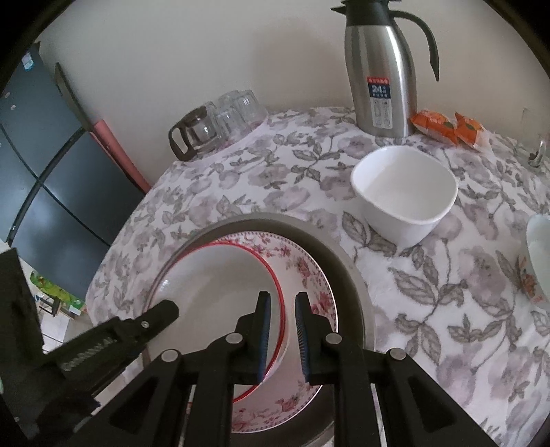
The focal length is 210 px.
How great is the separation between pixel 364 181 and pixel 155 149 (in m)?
1.145

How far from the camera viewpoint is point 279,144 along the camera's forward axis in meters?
0.399

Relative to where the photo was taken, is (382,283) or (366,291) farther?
(382,283)

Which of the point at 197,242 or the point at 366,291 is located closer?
the point at 366,291

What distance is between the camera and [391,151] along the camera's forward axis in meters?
0.209

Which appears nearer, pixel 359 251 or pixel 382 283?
pixel 382 283

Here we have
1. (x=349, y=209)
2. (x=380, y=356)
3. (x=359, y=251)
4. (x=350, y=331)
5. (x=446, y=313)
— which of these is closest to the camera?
(x=380, y=356)

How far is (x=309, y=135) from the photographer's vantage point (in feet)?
1.263

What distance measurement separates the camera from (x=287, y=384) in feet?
0.442

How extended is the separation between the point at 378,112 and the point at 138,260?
20.57 inches

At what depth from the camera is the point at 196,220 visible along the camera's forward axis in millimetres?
345

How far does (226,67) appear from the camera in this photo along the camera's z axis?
0.452 metres

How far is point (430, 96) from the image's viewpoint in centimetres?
30.6

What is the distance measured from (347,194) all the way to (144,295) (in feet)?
1.155

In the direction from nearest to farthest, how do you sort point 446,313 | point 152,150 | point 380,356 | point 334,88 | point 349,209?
point 380,356 < point 446,313 < point 349,209 < point 334,88 < point 152,150

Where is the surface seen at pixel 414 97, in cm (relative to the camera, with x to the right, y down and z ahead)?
(23.8, -25.5, 24.6)

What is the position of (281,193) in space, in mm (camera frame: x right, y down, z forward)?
(4, -74, 312)

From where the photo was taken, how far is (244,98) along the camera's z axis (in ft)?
1.392

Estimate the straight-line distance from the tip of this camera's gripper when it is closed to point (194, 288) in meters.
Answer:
0.075

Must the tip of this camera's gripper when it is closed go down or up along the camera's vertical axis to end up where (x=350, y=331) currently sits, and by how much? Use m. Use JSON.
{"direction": "down", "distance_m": 0.023}

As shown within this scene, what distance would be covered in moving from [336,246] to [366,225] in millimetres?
98

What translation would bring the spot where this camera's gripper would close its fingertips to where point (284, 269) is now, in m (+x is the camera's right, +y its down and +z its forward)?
(0.004, -0.012, 0.060)

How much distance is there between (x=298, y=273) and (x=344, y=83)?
0.492 m

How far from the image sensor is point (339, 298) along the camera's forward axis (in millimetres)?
141

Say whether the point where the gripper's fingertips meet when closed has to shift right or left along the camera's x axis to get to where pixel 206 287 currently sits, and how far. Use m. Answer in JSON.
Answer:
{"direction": "left", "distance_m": 0.060}

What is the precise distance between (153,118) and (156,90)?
17.3 centimetres

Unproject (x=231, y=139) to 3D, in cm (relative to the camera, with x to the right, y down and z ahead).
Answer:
(-11.4, -24.5, 45.4)
